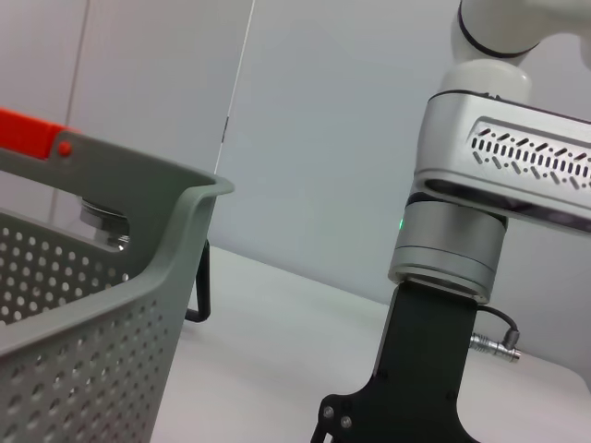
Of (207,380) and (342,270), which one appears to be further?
(342,270)

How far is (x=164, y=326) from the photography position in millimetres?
268

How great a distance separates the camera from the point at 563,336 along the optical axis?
77.8cm

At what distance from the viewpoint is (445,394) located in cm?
31.1

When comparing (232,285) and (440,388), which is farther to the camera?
(232,285)

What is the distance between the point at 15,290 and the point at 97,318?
0.193 meters

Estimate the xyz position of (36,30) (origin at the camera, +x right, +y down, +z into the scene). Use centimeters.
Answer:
(-21.7, -16.7, 48.9)

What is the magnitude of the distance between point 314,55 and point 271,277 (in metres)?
0.339

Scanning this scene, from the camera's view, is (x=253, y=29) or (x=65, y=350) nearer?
(x=65, y=350)

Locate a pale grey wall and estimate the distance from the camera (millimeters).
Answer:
[314, 138], 861 millimeters

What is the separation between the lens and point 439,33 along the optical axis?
78.9 centimetres

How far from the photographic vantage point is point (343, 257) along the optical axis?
0.864 metres

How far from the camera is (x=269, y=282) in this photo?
796mm

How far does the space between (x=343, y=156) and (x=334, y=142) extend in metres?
0.025

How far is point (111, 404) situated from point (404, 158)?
0.653m

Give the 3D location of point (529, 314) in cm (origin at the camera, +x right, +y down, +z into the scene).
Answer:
(33.4, 12.4, 78.9)

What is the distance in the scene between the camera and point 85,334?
199 millimetres

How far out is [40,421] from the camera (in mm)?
189
